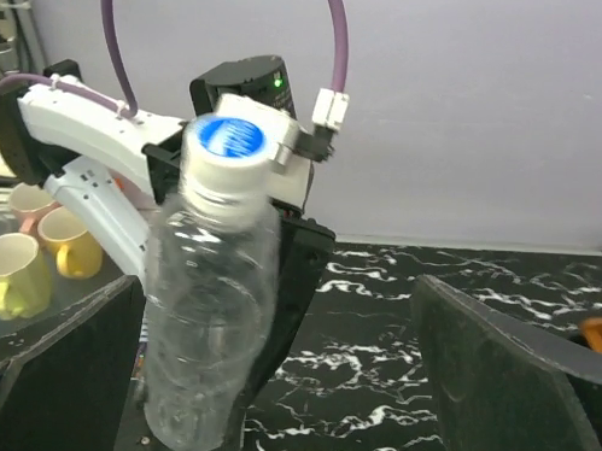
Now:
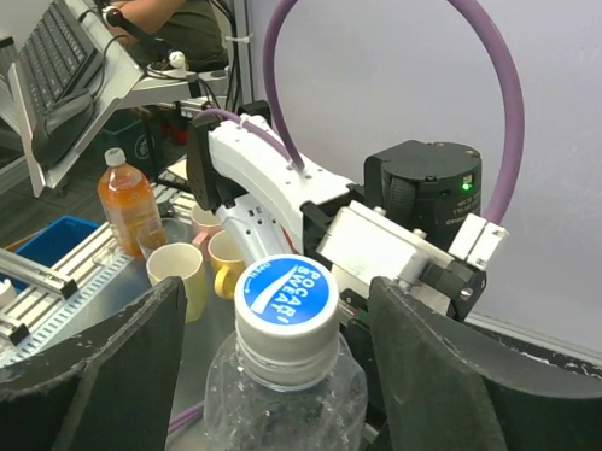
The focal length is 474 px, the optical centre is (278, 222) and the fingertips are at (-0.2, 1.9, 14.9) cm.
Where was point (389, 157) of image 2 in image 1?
[209, 76]
